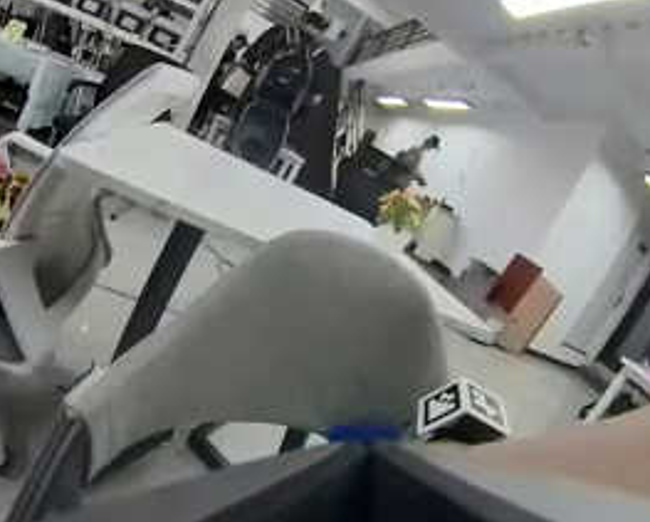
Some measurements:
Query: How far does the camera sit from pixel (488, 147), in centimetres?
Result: 434.9
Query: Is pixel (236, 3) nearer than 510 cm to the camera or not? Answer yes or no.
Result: yes
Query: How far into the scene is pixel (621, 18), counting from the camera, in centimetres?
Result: 196.4
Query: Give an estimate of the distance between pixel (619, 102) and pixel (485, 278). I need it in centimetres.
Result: 226.4
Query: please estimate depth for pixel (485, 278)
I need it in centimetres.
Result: 366.0
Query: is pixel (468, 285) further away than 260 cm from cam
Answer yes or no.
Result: yes
